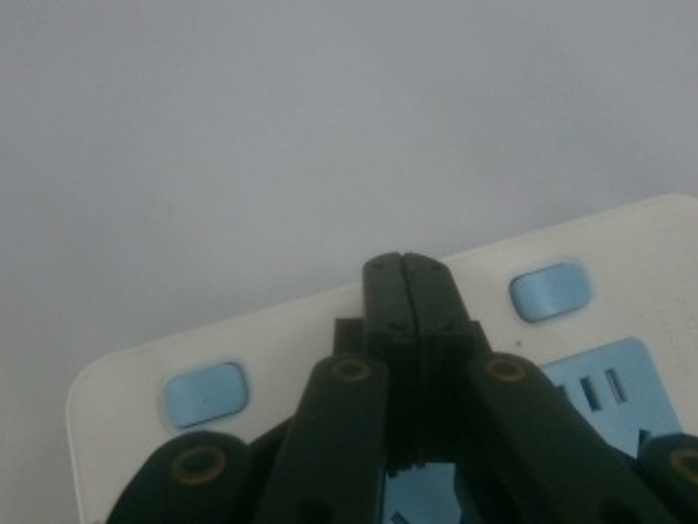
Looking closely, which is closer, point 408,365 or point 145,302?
point 408,365

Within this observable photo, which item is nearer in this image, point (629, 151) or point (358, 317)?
point (358, 317)

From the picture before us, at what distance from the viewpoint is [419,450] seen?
0.080m

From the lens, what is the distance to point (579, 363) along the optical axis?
0.109m

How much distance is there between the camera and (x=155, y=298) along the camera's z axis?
0.143 meters

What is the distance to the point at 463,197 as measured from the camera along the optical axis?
151 millimetres

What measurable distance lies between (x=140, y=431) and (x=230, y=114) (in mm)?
101

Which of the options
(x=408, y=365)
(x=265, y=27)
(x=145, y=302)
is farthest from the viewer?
(x=265, y=27)

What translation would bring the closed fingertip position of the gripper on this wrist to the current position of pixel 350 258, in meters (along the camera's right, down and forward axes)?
(-0.011, -0.007, 0.034)

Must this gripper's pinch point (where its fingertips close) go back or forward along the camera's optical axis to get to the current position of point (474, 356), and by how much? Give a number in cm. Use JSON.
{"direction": "back", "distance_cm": 3.7}

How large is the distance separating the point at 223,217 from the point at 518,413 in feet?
0.370

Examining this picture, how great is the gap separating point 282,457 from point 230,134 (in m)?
0.124

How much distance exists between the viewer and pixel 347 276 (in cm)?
14.5

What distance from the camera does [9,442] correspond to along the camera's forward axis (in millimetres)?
134

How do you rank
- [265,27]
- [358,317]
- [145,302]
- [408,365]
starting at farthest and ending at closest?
[265,27] > [145,302] > [358,317] > [408,365]

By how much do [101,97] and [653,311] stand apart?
0.176m

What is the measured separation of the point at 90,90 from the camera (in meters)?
0.159

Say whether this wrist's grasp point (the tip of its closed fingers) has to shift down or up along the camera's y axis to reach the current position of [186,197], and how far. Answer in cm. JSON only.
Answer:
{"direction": "up", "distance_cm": 2.7}

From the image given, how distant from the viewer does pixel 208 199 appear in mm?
151

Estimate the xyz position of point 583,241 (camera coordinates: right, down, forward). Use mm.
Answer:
(59, -5, 117)

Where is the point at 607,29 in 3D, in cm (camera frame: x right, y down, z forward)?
(9.2, -8.3, 16.6)

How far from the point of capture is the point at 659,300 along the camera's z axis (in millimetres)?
113

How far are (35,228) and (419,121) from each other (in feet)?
0.414

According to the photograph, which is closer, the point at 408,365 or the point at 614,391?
the point at 408,365

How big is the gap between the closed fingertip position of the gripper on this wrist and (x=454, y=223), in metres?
0.047

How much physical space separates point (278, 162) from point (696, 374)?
12.8 cm

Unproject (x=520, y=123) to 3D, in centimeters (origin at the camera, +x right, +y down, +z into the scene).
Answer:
(5.7, -4.6, 15.7)
